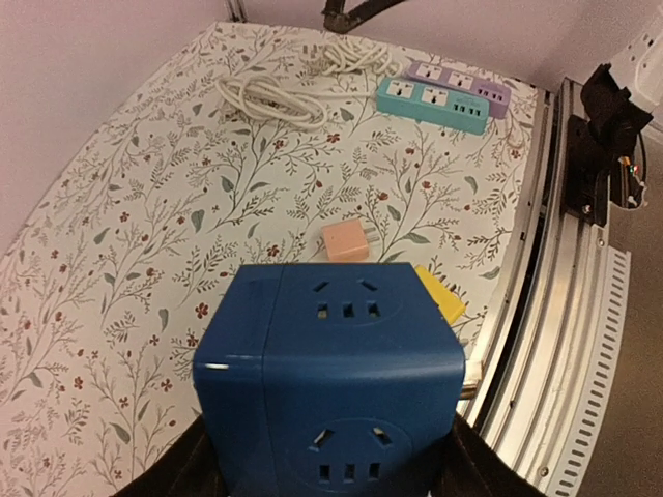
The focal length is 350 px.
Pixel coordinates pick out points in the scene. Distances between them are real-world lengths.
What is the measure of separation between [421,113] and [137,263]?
1.403 feet

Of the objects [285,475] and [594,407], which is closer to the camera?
[285,475]

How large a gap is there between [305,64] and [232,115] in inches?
6.26

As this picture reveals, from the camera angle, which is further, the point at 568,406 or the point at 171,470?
the point at 568,406

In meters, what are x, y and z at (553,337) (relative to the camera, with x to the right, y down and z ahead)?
(0.239, 0.099, 0.313)

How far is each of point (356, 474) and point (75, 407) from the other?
0.427m

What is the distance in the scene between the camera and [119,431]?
311mm

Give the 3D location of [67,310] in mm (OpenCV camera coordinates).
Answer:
(-354, 91, 386)

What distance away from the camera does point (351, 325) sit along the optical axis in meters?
0.083

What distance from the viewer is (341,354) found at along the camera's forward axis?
0.236ft

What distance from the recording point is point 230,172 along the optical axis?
0.456 metres

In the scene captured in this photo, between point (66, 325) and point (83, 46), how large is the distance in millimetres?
462

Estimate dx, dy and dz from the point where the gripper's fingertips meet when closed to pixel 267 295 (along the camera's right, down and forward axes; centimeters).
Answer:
(-1.7, -3.8, 0.4)

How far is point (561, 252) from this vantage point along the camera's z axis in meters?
0.355

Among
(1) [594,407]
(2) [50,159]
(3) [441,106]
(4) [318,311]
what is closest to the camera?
(4) [318,311]

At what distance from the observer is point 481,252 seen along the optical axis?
14.50 inches

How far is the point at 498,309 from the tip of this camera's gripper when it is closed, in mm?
303

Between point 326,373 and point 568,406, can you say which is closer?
point 326,373

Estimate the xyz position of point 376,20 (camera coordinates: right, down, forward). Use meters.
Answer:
(0.095, -0.440, 0.599)

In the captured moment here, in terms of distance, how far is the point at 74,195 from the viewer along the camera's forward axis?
0.481 m

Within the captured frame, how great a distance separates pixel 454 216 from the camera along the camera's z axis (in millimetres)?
392

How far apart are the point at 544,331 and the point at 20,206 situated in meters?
0.794

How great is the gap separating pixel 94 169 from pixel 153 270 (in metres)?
0.262

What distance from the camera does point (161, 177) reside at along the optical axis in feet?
1.539

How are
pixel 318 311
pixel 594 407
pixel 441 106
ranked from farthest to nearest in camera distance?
pixel 441 106, pixel 594 407, pixel 318 311

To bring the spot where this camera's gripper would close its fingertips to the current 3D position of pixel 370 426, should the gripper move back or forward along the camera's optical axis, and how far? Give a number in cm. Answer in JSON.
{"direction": "back", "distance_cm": 2.1}

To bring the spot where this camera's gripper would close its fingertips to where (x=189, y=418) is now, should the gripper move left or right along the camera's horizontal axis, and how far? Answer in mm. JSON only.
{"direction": "left", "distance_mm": 144}
